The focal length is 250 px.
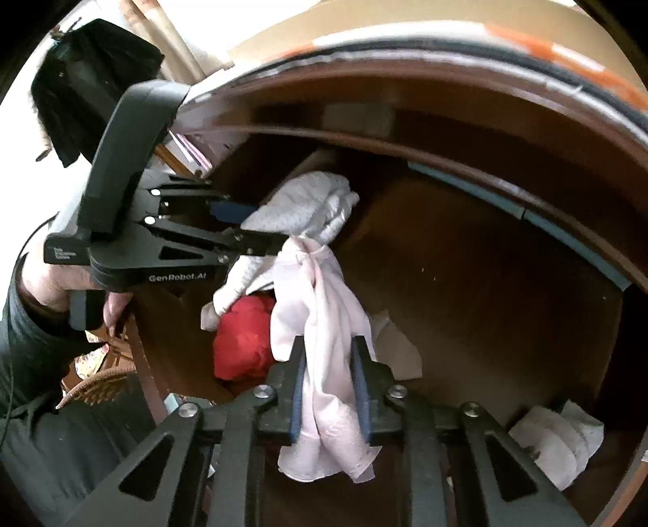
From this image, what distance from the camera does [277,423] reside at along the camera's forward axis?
0.067 metres

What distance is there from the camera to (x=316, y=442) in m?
0.083

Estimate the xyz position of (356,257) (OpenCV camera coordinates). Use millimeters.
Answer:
(25, -17, 206)

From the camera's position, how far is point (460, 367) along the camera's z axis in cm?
14.0

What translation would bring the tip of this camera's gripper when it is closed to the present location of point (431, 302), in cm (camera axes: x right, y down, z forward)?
(7.4, -1.9, 3.8)

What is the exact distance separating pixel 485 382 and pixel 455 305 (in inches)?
2.34

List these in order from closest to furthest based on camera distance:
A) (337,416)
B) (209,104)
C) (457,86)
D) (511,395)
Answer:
(457,86) < (337,416) < (511,395) < (209,104)

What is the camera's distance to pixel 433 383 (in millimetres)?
141

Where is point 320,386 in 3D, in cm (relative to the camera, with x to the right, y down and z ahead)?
(-0.2, 4.2, 9.0)

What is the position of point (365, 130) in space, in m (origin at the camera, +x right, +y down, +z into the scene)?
(0.019, -0.072, 0.105)

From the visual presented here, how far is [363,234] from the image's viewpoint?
0.701ft

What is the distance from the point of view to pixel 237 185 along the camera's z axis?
23.4 cm

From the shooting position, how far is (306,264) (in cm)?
12.1

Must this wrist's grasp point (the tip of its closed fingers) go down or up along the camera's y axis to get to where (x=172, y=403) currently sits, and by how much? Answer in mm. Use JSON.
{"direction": "down", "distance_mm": 41}

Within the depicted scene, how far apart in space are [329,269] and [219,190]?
6.37 inches

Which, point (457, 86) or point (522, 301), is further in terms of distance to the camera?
point (522, 301)

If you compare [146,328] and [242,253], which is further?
[146,328]

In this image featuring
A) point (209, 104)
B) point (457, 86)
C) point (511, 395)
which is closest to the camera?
point (457, 86)

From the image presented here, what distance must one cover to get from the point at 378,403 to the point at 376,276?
12.6cm

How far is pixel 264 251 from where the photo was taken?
14.1 centimetres

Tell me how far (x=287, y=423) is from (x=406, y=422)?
0.036m

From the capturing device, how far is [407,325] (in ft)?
0.543

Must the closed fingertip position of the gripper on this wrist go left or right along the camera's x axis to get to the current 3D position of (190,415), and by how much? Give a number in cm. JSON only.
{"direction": "left", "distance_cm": 4.4}

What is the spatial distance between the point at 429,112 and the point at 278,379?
11.2 centimetres

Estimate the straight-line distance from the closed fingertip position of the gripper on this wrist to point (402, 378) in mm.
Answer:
59

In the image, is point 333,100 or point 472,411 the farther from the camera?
point 333,100

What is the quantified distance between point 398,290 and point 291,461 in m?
0.137
